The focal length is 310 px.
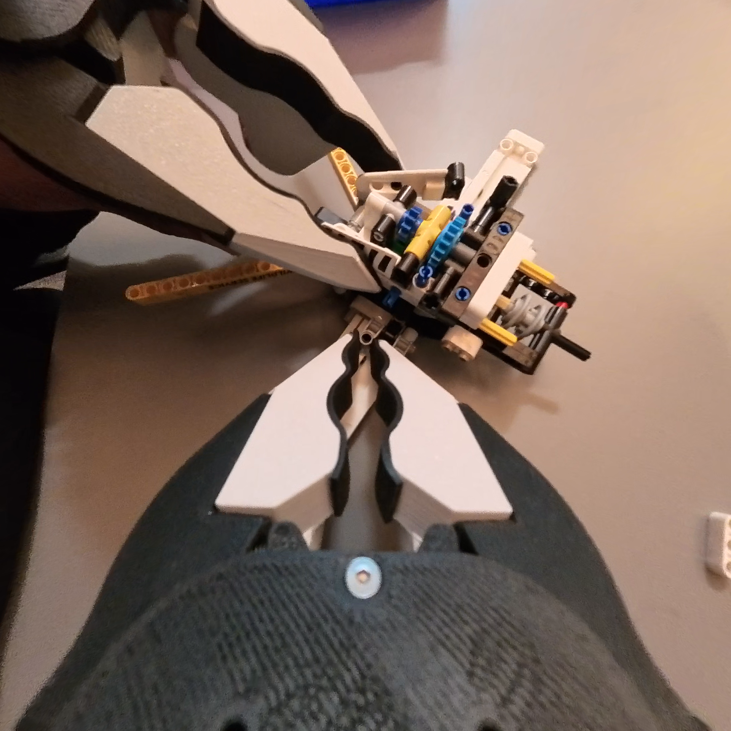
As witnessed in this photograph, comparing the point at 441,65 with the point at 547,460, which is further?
the point at 441,65

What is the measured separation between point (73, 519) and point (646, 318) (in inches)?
12.41

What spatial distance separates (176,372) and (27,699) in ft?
0.528

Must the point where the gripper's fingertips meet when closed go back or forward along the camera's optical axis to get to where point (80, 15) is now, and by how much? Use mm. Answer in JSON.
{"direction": "back", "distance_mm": 79}

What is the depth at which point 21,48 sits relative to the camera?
7.0 cm

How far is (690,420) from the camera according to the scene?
140 mm

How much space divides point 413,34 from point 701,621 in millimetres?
384

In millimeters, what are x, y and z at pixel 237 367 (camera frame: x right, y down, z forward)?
(-74, 1, 176)

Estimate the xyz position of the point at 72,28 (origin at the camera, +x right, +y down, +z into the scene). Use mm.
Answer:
(-69, -80, 73)

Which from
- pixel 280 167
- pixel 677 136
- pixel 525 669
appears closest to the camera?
pixel 525 669

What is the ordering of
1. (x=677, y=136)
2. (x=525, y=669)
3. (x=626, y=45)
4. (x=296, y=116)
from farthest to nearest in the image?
(x=626, y=45), (x=677, y=136), (x=296, y=116), (x=525, y=669)

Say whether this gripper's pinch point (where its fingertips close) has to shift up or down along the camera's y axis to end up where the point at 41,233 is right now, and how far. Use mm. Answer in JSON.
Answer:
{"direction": "up", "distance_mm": 62}

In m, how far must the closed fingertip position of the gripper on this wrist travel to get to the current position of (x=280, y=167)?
0.098

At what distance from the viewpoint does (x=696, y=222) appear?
0.166 metres

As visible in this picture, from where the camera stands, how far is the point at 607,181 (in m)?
0.179

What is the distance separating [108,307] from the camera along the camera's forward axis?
0.652ft

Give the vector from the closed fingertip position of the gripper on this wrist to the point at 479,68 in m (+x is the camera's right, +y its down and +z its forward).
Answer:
(0.081, -0.196, 0.064)

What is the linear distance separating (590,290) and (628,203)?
6.0 centimetres

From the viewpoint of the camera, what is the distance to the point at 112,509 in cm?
16.2

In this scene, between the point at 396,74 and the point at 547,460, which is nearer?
the point at 547,460

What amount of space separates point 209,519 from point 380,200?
122mm

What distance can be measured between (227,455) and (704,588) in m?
0.188

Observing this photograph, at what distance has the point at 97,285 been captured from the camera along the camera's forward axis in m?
0.205

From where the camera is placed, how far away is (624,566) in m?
0.128

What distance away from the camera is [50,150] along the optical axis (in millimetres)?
75

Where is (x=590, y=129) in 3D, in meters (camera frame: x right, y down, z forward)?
(0.140, -0.147, 0.191)

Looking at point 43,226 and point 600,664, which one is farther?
point 43,226
